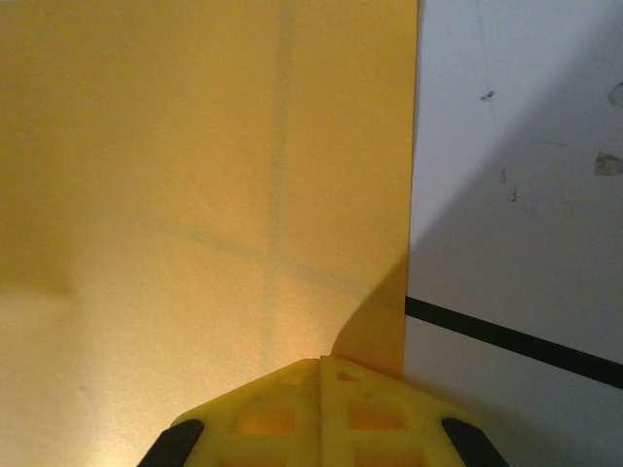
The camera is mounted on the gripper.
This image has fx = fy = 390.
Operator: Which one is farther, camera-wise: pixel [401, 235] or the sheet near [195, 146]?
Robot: the sheet near [195, 146]
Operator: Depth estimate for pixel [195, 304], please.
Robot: about 12.0 cm
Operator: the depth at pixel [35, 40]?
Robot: about 14.2 cm
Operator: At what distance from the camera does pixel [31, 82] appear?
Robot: about 14.8 cm
